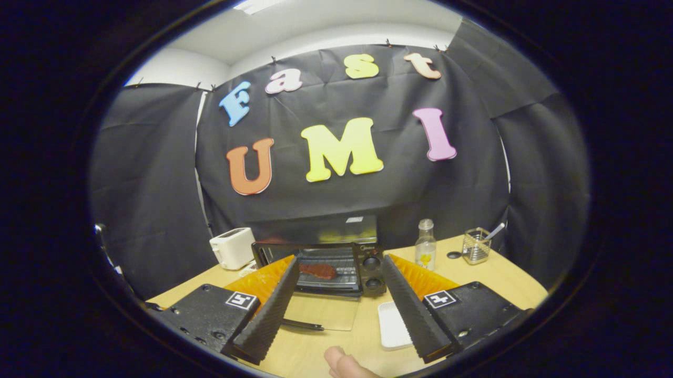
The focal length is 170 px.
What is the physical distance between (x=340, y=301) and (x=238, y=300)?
1.358 ft

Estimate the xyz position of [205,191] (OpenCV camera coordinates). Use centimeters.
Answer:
(-88.4, -0.4, 86.2)

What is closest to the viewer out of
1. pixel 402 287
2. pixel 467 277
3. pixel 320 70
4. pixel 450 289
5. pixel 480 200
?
pixel 450 289

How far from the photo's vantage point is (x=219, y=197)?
0.842 metres

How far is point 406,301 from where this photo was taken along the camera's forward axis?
77 mm

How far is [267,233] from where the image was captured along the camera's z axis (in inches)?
31.97

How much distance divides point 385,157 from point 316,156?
1.073ft

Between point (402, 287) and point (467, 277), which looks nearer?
point (402, 287)

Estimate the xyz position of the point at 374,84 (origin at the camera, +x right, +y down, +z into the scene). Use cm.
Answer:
(19.2, -67.6, 73.3)

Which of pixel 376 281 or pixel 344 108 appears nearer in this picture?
pixel 376 281

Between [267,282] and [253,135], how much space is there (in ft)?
3.105

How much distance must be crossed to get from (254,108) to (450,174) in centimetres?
116.2

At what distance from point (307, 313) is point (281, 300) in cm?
35.9

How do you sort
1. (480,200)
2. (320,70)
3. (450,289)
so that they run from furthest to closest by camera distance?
1. (320,70)
2. (480,200)
3. (450,289)

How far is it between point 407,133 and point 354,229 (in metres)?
0.587

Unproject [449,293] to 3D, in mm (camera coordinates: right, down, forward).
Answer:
(61, 64, 62)

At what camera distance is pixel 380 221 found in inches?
29.33

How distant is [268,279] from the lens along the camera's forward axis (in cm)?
9.8

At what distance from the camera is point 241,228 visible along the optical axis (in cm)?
77.5

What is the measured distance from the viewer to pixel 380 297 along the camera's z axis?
0.357 meters

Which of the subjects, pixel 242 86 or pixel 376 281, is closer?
pixel 376 281

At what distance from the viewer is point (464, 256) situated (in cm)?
42.7

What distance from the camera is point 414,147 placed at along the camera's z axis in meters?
0.714
